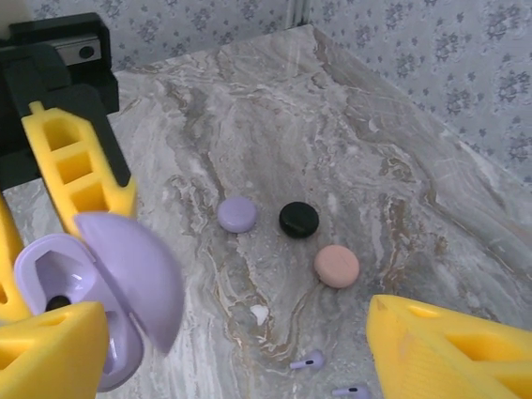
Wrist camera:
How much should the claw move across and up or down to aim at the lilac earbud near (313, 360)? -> Right: 7.6 centimeters / down: 24.2 centimeters.
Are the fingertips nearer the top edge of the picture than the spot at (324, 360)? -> Yes.
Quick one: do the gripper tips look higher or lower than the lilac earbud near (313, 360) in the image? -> Higher.
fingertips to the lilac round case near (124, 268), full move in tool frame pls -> Left: 2.8 centimeters / up: 1.3 centimeters / forward: 0.2 centimeters.
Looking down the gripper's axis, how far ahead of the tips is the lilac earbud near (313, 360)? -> 17.0 centimeters.
